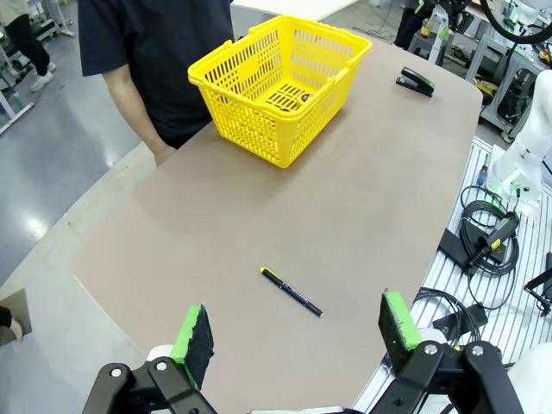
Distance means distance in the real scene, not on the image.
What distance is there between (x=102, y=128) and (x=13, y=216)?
94.9 centimetres

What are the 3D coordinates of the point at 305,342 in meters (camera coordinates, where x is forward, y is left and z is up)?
(0.480, -0.051, -0.219)

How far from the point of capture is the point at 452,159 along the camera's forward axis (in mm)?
691

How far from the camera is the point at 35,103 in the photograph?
2328mm

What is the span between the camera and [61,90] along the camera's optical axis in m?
2.411

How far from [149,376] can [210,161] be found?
61.7cm

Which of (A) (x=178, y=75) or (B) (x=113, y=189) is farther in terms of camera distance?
(B) (x=113, y=189)

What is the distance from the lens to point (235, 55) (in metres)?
0.630

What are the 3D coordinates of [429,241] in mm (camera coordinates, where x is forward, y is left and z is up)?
(576, -312, -64)

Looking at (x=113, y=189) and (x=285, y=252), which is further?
(x=113, y=189)

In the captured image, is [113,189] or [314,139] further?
[113,189]

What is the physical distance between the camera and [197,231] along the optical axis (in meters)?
0.589

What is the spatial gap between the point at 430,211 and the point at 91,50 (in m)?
0.843

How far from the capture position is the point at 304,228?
591mm

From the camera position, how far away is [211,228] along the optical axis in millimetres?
592

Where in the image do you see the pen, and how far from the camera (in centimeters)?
(291, 291), 52.1 centimeters

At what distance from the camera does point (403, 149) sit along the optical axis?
2.305ft

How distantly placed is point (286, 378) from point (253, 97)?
2.084ft
